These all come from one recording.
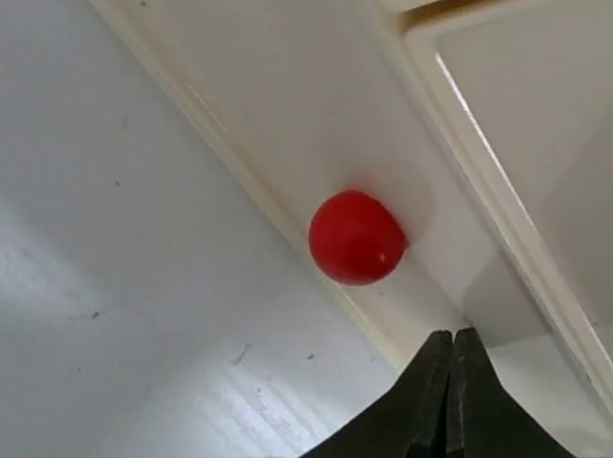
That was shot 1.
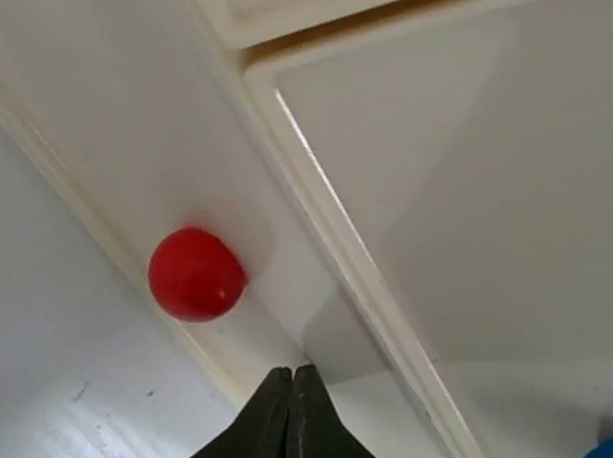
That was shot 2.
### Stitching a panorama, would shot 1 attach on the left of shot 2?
yes

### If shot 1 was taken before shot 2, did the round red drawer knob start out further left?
no

